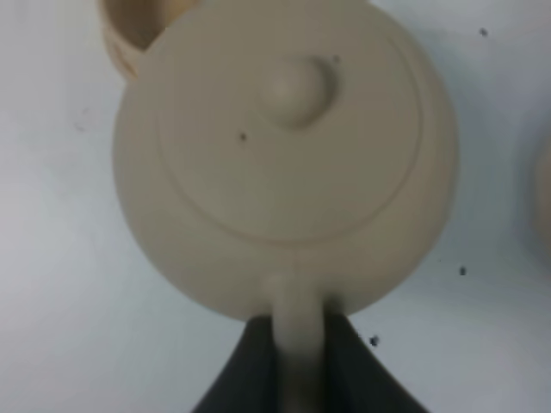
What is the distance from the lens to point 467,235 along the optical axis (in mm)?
281

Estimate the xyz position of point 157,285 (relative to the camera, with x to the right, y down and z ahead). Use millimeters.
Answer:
(-63, 41, 277)

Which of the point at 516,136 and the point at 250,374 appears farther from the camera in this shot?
the point at 516,136

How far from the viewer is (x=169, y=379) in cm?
27.9

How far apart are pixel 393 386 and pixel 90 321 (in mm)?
227

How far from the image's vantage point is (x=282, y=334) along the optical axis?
0.105 m

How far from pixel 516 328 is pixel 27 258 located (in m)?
0.261

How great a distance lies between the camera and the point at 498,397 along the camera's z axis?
0.932ft

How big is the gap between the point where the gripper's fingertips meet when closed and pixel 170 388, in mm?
182

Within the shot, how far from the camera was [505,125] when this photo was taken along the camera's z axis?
280mm

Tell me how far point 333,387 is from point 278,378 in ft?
0.038

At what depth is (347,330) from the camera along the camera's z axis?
0.343 feet

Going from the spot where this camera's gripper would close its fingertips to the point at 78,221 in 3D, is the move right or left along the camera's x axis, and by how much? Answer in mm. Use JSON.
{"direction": "left", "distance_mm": 106}

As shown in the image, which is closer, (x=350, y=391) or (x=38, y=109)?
(x=350, y=391)

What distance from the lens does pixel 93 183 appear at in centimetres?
27.4

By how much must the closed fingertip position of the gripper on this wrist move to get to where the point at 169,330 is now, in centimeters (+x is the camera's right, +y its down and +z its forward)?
(-6.0, 3.5, 15.8)

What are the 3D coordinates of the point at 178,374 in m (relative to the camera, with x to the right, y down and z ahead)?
(-0.052, 0.089, 0.279)

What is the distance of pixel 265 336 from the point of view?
10.4cm

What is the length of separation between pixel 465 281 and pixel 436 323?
2.7 centimetres

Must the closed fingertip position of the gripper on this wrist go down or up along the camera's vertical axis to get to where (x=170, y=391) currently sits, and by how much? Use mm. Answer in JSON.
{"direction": "down", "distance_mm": 68}

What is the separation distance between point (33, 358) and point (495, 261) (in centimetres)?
25.0

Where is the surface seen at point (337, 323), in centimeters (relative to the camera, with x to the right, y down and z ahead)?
(1.2, 2.4, 10.8)

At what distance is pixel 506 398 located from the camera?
11.18 inches

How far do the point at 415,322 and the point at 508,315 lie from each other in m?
0.050
